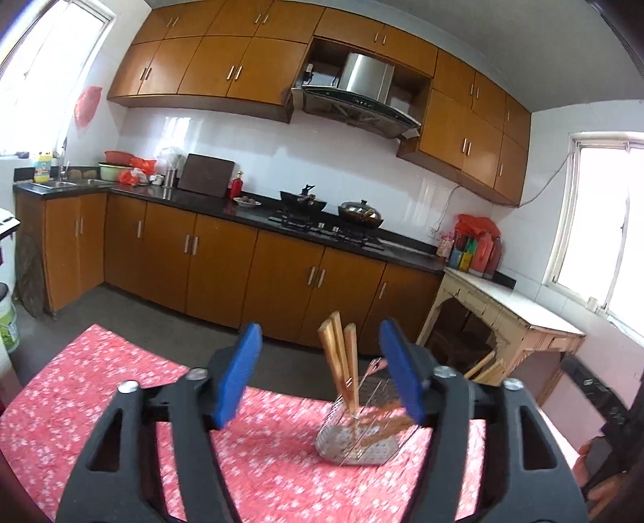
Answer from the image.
What's the camera depth reading for the spot at column 351, row 421, in feet? 0.9 ft
Please estimate how far the spot at column 330, row 231 lies from the spot at column 351, row 421. (Unit: feet) 4.2 ft
Let me know whether the spot at column 507, row 242 is farther from the camera than 2.5 ft. Answer yes or no. yes
Range to the spot at column 330, row 231, in feet? 4.9 ft
